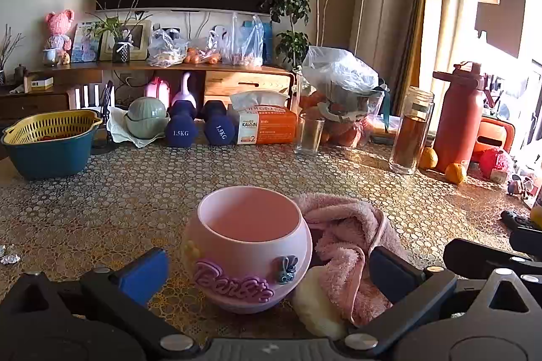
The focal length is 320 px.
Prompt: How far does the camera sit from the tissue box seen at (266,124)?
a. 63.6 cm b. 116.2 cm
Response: a. 63.6 cm

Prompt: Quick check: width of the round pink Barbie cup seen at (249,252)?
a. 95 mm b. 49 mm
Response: a. 95 mm

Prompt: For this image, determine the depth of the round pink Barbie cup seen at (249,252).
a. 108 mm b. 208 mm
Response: b. 208 mm

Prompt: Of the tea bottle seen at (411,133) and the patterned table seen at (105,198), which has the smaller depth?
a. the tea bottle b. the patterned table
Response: b. the patterned table

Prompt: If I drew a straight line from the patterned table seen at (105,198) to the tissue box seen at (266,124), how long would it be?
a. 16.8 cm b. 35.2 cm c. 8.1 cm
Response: b. 35.2 cm

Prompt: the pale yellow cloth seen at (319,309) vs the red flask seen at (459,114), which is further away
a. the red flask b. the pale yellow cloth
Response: a. the red flask

